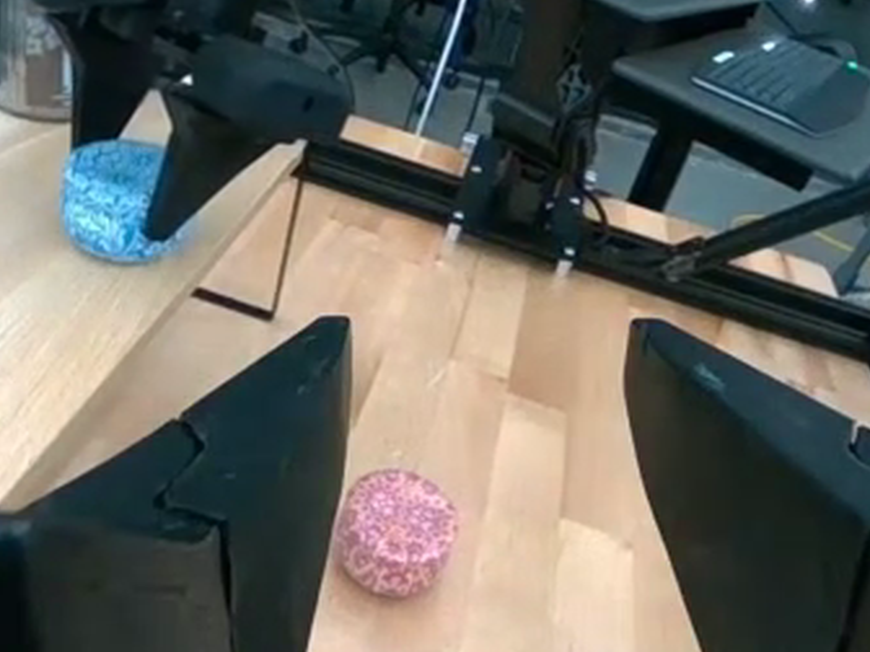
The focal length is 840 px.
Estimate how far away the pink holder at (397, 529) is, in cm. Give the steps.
Actual span ≈ 6.6 cm
Edge pixels: (365, 590), (422, 477)
Span in the image = √((422 - 365)² + (590 - 477)²) = 127 px
Depth = focal length × actual span / span in the image = 840 × 6.6 / 127 = 43.7 cm
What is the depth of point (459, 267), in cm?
74.4
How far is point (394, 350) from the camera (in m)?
0.623
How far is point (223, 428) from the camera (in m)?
0.072
